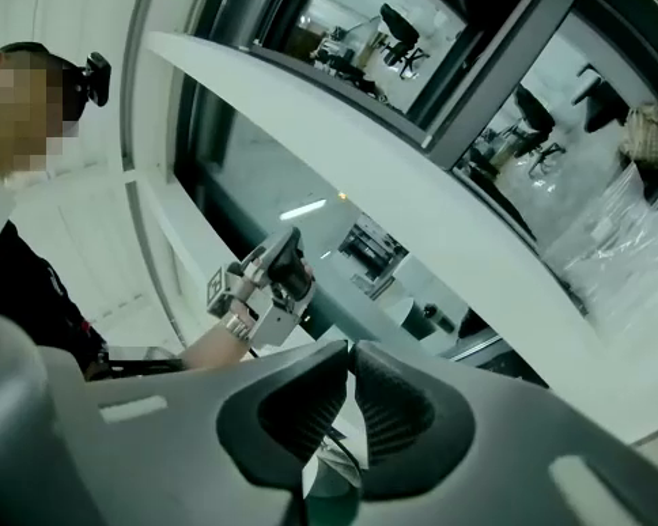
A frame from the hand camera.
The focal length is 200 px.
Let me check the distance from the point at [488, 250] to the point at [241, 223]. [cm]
133.7 centimeters
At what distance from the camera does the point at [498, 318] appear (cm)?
21.3 centimeters
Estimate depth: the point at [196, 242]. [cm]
95.4 centimeters
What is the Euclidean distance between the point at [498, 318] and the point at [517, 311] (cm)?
2.7 centimeters
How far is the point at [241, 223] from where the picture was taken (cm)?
127.1 centimeters
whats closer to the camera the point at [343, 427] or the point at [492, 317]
The point at [492, 317]
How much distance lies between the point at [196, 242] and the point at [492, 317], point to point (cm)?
116.1 centimeters
